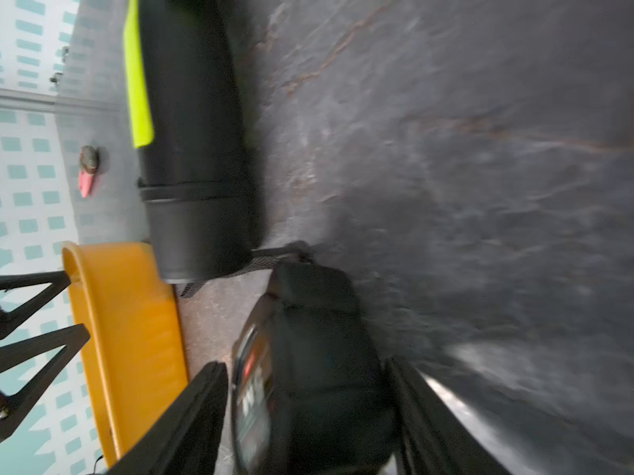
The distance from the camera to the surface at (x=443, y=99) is 81mm.
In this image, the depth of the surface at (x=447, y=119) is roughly 81mm.
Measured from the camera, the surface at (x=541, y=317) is 75mm away.
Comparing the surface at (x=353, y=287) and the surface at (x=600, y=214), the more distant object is the surface at (x=353, y=287).
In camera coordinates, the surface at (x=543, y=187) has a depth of 70mm.
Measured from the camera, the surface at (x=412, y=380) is 79mm away.
